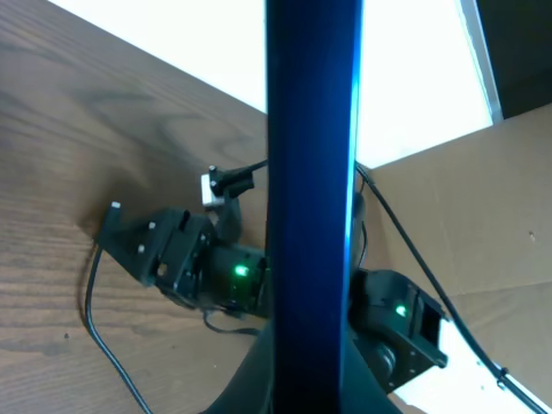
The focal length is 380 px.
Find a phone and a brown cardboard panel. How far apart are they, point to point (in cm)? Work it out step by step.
Phone: at (313, 173), depth ≈ 5.3 cm
Brown cardboard panel: at (549, 207), depth ≈ 87.7 cm
Difference across the image ≈ 59.4 cm
Depth difference = 87.7 − 5.3 = 82.4 cm
Distance = √(difference across the image² + depth difference²) = √(59.4² + 82.4²) = 101.6 cm
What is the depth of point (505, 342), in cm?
91.4
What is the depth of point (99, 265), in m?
0.36
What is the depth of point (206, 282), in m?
0.31
